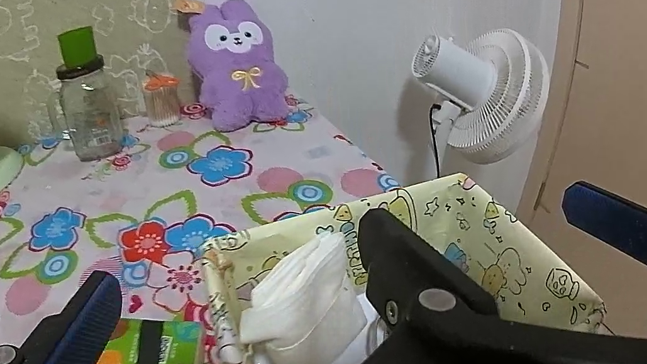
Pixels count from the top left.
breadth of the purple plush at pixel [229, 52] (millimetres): 118
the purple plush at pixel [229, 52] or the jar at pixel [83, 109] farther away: purple plush
